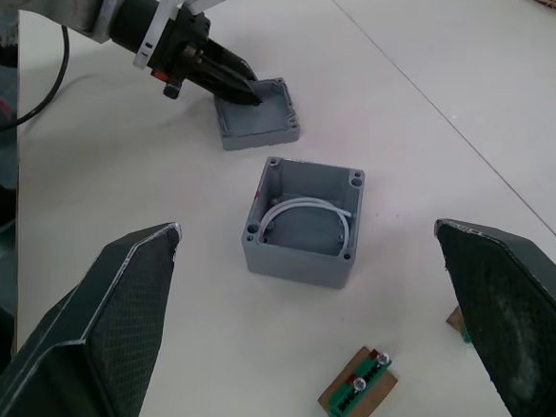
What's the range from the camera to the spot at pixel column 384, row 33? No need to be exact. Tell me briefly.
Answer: Roughly 44 cm from the viewpoint.
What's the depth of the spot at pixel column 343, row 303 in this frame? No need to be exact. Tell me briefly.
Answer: Somewhere near 25 cm.
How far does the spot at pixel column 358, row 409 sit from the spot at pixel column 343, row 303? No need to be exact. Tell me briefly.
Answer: Around 7 cm.
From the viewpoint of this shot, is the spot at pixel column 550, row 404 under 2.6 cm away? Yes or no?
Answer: no
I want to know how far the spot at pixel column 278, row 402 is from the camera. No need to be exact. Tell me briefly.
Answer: Somewhere near 22 cm.
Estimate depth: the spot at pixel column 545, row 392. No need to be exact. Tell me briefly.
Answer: Looks like 6 cm.
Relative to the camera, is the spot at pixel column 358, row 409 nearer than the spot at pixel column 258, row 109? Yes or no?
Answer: yes
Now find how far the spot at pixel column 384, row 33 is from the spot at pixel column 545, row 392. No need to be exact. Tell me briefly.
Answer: Close to 45 cm.
